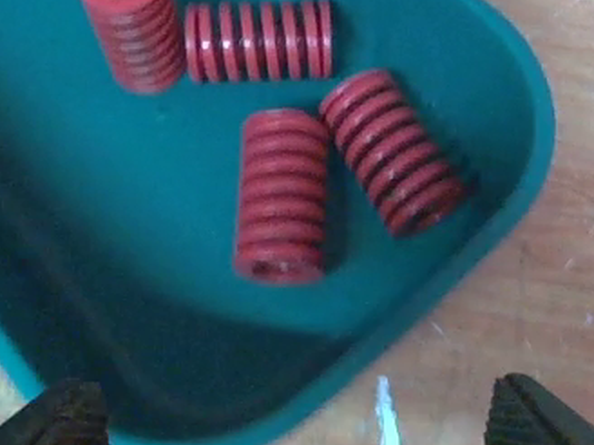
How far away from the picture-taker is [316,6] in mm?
246

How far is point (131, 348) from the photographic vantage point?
0.232 meters

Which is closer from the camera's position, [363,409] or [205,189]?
[363,409]

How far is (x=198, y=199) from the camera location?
9.83 inches

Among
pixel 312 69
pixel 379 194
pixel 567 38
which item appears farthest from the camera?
pixel 567 38

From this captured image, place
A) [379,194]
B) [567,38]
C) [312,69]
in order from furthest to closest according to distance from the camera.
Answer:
[567,38] → [312,69] → [379,194]

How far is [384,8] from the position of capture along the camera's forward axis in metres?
0.234

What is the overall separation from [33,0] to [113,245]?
0.372ft

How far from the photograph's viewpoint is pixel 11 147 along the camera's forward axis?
25.8 centimetres

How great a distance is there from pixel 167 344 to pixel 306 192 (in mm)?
68

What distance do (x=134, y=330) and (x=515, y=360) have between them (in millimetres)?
124

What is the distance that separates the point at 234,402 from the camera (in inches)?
8.88

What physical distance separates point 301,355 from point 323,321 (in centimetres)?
1.3

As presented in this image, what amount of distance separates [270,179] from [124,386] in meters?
0.080

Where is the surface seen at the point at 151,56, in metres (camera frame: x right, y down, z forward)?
(-0.051, -0.058, 0.242)

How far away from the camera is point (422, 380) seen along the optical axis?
230mm

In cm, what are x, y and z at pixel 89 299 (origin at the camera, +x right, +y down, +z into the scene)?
(-7.0, 2.6, 23.8)

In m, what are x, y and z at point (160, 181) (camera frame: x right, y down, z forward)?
(-0.049, -0.015, 0.252)

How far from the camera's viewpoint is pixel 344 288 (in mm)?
238

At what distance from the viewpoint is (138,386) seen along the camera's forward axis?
22.7 centimetres

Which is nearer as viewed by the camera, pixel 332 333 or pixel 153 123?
pixel 332 333

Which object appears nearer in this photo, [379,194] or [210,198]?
[379,194]

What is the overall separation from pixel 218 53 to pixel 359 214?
7.6 centimetres
